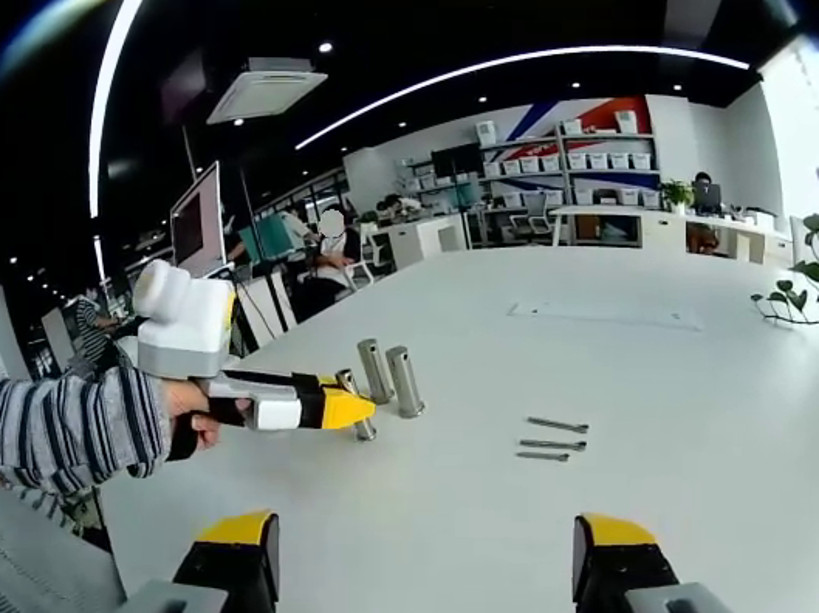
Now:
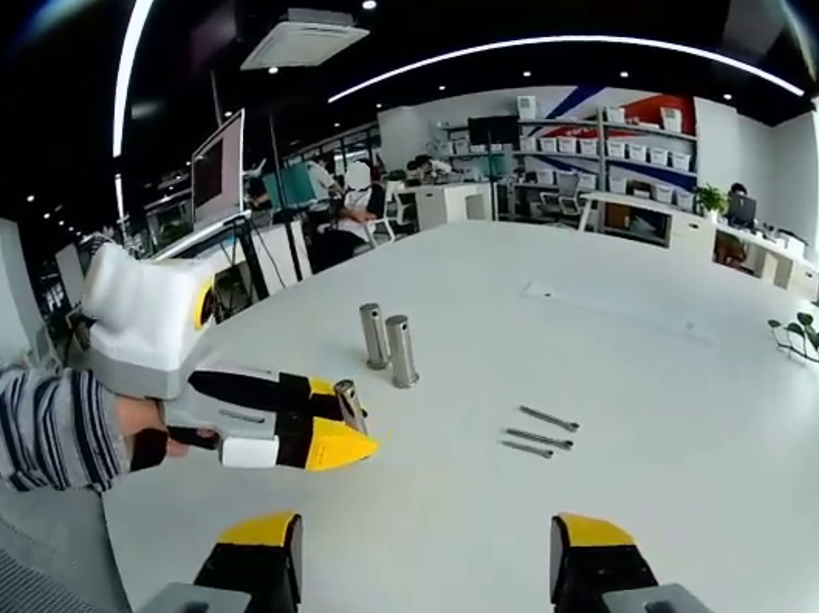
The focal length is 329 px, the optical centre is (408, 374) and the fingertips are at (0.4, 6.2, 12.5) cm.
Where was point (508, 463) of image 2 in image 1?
[522, 472]
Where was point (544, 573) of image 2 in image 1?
[567, 574]
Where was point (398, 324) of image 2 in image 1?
[399, 354]
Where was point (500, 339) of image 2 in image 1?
[497, 359]
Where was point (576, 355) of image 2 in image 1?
[572, 362]
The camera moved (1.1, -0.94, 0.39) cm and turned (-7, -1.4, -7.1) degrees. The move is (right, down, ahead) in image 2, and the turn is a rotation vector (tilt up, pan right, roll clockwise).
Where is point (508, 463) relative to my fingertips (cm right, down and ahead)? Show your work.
In image 1: (522, 472)
Lens distortion: too large to triangulate
Depth ≈ 21.5 cm
Right of the camera ≈ 6.9 cm
Down from the camera ≈ 6.1 cm
From the fingertips = (right, down, depth) - fingertips = (6.9, 6.1, 21.5) - (0.4, 6.2, 12.5) = (6.5, -0.1, 9.0) cm
Between the fingers? no
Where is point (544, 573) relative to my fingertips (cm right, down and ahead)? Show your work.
In image 1: (567, 574)
Lens distortion: too large to triangulate
Depth ≈ 14.5 cm
Right of the camera ≈ 7.4 cm
Down from the camera ≈ 10.9 cm
From the fingertips = (right, down, depth) - fingertips = (7.4, 10.9, 14.5) - (0.4, 6.2, 12.5) = (7.0, 4.7, 2.0) cm
Between the fingers? no
